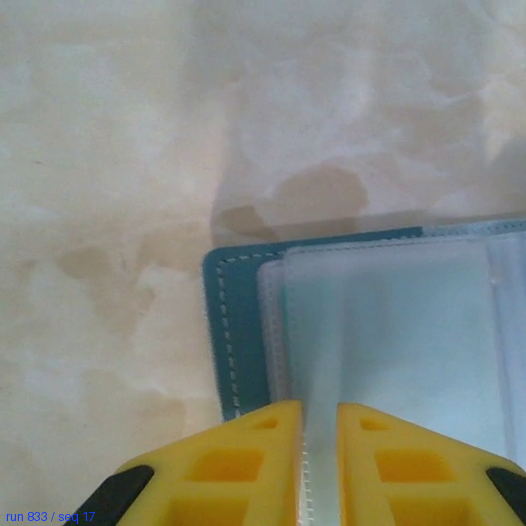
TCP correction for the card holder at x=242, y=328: Left 1.8 centimetres / up 1.6 centimetres
